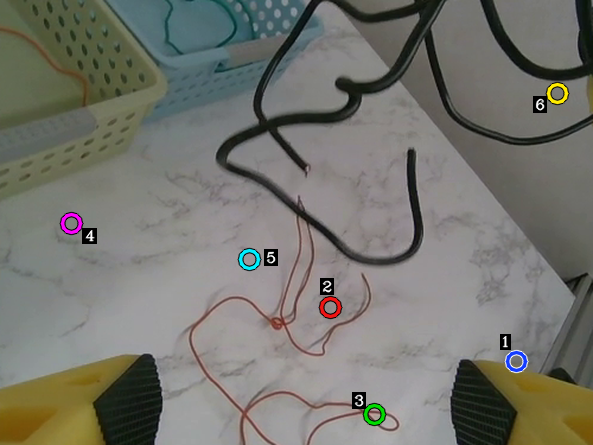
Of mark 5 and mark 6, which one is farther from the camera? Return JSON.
{"value": "mark 6"}

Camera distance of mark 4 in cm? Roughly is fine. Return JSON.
{"value_cm": 33}

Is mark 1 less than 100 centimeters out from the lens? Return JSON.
{"value": true}

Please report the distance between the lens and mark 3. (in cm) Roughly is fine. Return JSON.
{"value_cm": 37}

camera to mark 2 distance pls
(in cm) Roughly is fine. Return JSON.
{"value_cm": 40}

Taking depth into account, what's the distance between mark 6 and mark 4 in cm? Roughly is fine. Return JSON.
{"value_cm": 60}

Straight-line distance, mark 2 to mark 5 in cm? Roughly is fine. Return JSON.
{"value_cm": 8}

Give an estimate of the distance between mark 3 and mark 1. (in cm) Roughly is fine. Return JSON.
{"value_cm": 21}

